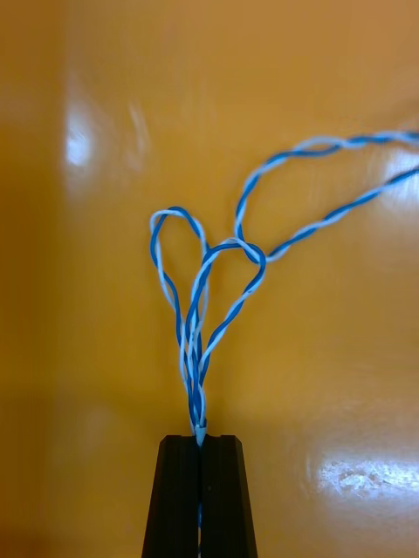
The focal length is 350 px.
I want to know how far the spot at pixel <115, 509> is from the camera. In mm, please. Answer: Approximately 120 millimeters.
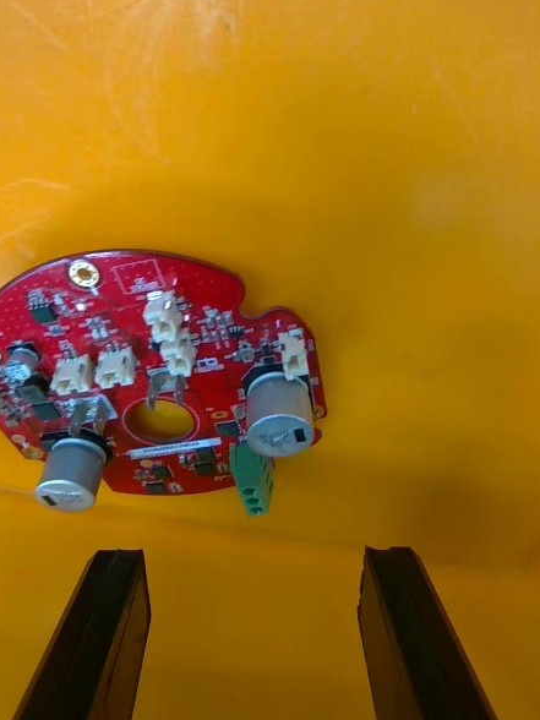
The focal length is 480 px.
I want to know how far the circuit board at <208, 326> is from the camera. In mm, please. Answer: Approximately 112 millimeters.
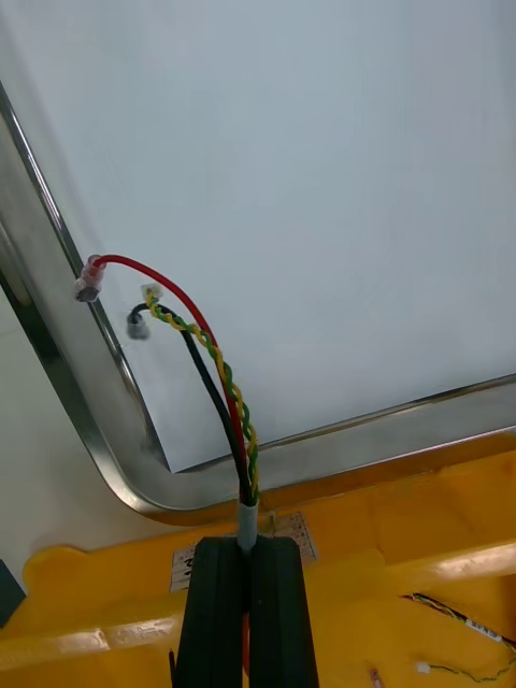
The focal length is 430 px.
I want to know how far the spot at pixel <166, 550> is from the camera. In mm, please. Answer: Approximately 228 millimeters.
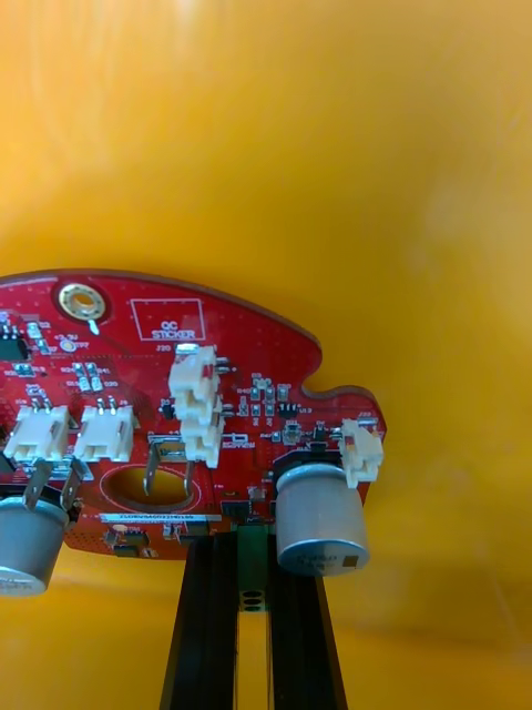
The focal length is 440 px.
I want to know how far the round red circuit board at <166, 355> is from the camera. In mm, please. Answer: Approximately 72 millimeters.
